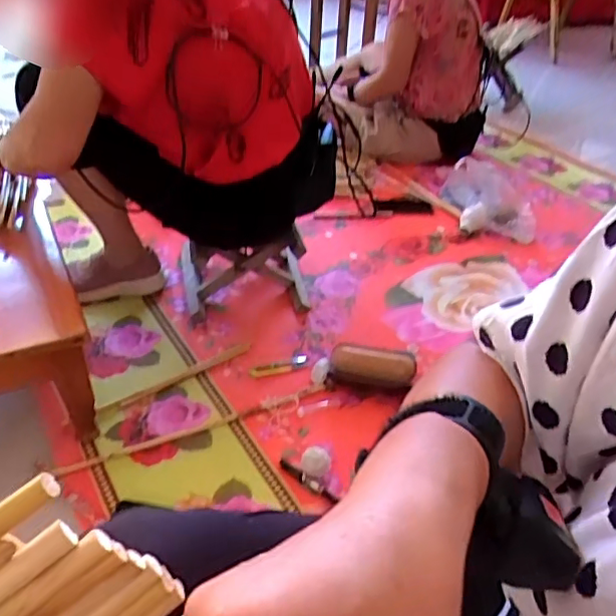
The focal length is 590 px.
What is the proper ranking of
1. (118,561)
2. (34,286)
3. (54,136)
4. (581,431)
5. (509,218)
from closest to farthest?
(118,561) → (581,431) → (54,136) → (34,286) → (509,218)

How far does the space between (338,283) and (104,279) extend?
0.514 meters

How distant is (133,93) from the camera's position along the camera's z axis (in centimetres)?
116.6

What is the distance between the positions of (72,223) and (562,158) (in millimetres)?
1428

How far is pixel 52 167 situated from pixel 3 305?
241 millimetres

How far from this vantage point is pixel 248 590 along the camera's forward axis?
0.567 ft

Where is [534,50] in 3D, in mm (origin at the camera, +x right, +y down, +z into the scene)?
(988, -1124, 2577)

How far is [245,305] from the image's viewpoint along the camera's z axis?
4.162ft

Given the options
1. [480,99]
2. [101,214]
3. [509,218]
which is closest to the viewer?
[101,214]

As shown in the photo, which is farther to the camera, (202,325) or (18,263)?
(202,325)

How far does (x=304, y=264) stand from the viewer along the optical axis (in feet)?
4.288

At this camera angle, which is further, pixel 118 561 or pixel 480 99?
pixel 480 99

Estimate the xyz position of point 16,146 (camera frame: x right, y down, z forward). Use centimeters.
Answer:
(-44.1, -24.4, 89.3)

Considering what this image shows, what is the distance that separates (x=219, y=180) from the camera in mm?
1039

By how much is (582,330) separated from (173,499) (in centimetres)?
73.9

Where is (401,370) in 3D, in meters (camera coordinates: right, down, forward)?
(0.169, 0.113, 1.060)

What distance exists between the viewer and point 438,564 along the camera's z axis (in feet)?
0.621

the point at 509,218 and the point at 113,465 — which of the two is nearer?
the point at 113,465

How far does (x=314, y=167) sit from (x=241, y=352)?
1.251 feet

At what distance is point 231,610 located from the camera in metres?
0.166

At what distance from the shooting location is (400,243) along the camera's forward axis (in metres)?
1.453

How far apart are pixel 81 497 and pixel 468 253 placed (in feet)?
3.249

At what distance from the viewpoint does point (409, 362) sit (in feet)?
3.505
